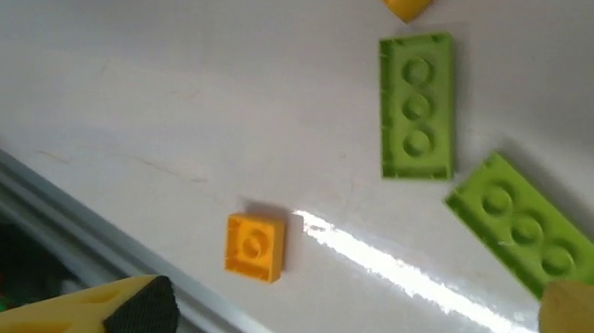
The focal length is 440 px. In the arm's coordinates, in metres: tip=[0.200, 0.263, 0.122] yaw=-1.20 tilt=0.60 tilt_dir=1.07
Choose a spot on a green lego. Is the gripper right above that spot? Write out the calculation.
Green lego: pixel (540, 246)
Going straight down, the gripper lands at: (454, 215)
Offset right in the picture ≈ 0.036 m
Offset up in the picture ≈ -0.009 m
Picture right, in the arm's axes = (cos(yaw), sin(yaw)) = (cos(-1.20), sin(-1.20)) = (0.362, -0.932)
Picture up, in the arm's axes = (-sin(yaw), cos(yaw)) = (0.932, 0.362)
Move = offset right × picture right + offset up × picture up = 0.036 × (0.362, -0.932) + (-0.009) × (0.932, 0.362) = (0.005, -0.037) m
Goal = tip + move = (0.200, 0.263) + (0.005, -0.037) = (0.205, 0.226) m
Length of the move = √(0.005² + (-0.037)²) = 0.037 m
Lined up (within 0.02 m)? 0.037 ≥ 0.02, so no
